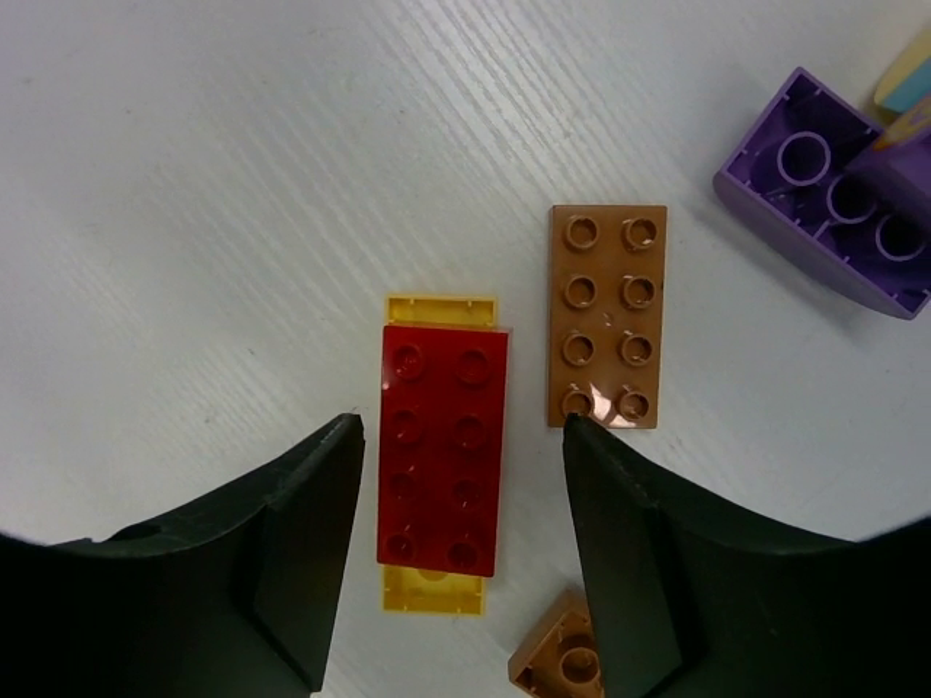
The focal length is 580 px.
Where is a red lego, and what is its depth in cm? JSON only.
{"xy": [444, 377], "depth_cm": 14.4}
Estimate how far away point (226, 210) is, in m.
0.17
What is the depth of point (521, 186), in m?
0.17
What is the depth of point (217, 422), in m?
0.18
